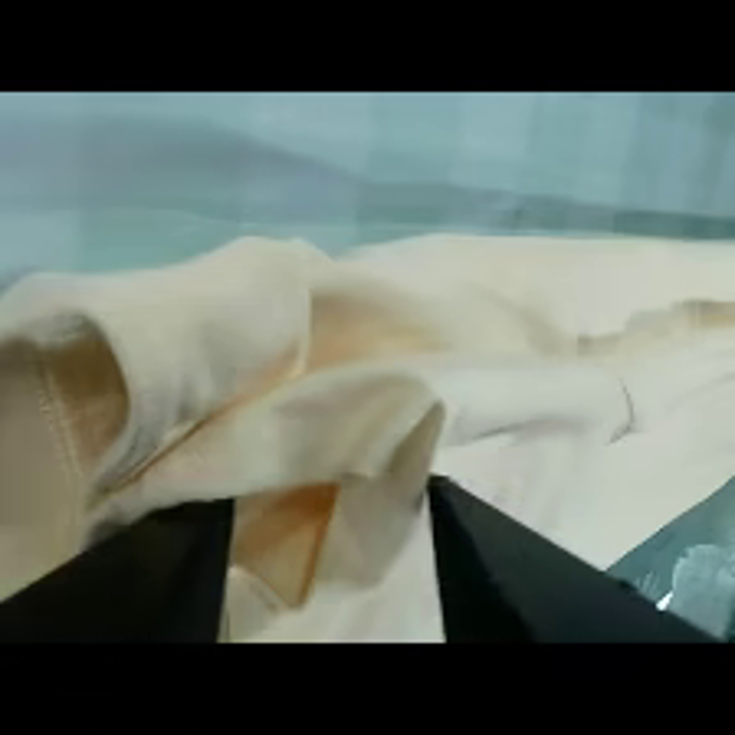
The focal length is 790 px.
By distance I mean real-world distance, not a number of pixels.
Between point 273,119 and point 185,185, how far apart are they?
0.029 metres

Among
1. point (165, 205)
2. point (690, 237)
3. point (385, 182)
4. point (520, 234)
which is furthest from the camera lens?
point (690, 237)

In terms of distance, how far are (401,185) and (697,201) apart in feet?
0.747

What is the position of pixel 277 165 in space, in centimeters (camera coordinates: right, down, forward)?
(-1.5, -5.1, 18.7)

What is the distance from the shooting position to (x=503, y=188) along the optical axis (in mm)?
259

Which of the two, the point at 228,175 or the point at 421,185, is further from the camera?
the point at 421,185

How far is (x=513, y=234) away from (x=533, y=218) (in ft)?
0.041

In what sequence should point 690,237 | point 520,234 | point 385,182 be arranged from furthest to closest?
point 690,237, point 520,234, point 385,182

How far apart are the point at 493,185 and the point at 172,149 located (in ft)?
0.406

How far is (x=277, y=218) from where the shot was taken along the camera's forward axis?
19.1 centimetres

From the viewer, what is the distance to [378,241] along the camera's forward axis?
0.726 feet

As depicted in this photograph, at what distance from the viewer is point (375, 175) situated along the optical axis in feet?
0.698

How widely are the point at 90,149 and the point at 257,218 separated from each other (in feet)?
0.149

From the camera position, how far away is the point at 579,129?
28.4 centimetres

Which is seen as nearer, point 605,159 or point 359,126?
point 359,126

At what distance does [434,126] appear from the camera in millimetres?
225

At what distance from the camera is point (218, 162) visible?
174mm

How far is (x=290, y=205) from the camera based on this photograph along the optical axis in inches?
7.61

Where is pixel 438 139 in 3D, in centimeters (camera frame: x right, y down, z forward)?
(2.8, -7.0, 22.8)

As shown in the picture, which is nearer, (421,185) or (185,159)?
(185,159)

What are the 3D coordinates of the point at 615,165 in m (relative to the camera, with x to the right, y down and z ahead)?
(0.108, -0.085, 0.312)

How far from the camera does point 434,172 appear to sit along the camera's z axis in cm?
23.1

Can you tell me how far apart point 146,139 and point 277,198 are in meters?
0.038
